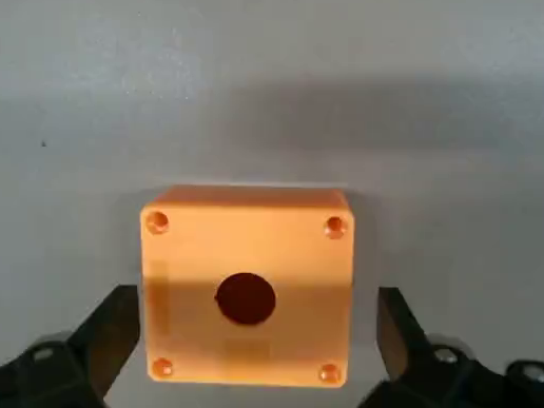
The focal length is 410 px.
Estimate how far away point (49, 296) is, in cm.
18.4
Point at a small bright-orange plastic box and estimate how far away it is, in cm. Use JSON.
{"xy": [302, 325], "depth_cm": 15.2}
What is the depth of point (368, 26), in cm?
16.5
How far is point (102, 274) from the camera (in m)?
0.18
